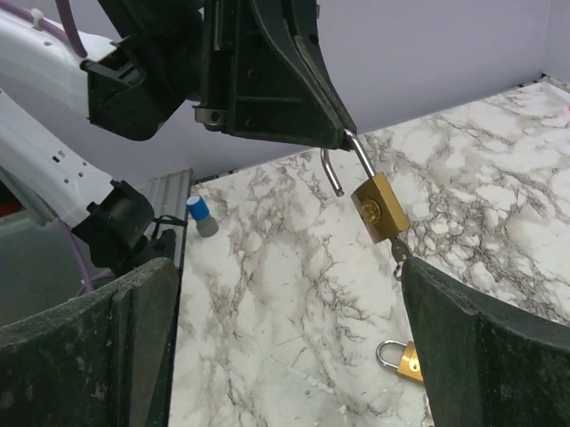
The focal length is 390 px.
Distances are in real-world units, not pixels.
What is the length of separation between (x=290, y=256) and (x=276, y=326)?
0.110 meters

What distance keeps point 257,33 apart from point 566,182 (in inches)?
18.99

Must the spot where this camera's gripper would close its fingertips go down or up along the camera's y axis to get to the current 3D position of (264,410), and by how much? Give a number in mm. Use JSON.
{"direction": "down", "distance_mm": 174}

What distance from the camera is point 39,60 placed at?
33.5 centimetres

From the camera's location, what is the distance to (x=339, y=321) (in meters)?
0.431

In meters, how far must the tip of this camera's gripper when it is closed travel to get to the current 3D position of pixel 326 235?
0.399

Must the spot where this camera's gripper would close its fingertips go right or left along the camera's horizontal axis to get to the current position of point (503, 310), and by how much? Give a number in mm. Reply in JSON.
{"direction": "right", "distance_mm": 50}

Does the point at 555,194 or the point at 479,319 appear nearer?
the point at 479,319

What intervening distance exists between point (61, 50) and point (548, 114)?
697 mm

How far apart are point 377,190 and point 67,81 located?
295mm

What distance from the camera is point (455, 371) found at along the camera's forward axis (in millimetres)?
94

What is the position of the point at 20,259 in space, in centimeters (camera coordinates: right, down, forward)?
(-47.3, 8.2, 70.4)

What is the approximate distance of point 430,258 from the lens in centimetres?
46.3

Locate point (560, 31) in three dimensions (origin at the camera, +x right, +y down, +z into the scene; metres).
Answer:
(0.509, -0.336, 0.686)

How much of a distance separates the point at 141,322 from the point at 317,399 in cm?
30.4

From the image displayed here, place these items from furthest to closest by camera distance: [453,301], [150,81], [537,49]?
[537,49]
[150,81]
[453,301]

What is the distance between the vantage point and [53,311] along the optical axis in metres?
0.096

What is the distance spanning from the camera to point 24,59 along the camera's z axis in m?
0.338

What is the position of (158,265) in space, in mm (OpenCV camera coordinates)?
(-43, 18, 134)

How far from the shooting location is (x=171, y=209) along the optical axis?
70.2 centimetres

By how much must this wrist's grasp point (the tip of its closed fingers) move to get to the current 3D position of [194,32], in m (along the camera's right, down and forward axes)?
(-0.069, -0.157, 0.146)

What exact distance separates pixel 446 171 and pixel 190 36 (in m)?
0.434

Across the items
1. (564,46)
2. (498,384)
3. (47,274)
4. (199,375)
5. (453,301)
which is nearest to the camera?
(498,384)

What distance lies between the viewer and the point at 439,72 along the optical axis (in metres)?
0.743

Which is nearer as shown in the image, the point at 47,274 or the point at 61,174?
the point at 61,174

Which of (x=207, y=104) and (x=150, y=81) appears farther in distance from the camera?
(x=150, y=81)

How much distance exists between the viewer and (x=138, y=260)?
51.5cm
